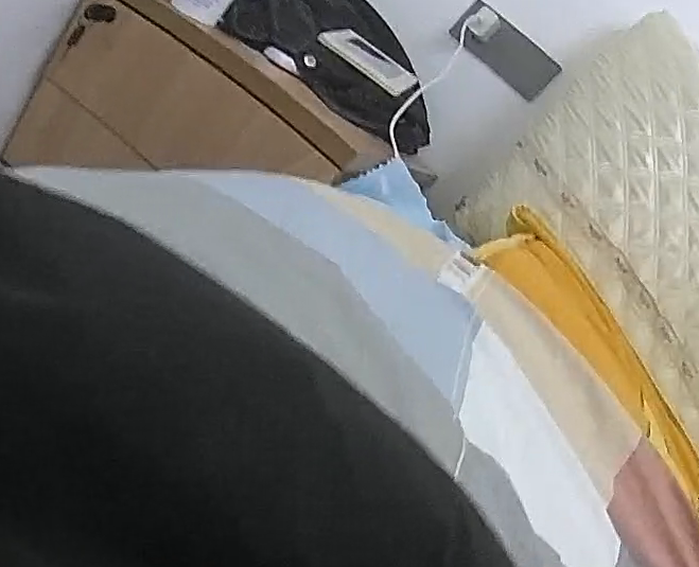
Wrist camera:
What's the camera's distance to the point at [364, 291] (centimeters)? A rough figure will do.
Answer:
37 cm or so.
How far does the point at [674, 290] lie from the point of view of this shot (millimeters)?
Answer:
825 mm or so.
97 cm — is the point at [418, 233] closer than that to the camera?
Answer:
yes
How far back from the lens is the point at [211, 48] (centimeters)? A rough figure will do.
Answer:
Approximately 67 cm.
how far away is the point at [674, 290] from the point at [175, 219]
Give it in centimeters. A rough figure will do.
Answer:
Somewhere around 76 cm.
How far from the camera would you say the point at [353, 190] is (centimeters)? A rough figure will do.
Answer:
Depth: 67 cm.
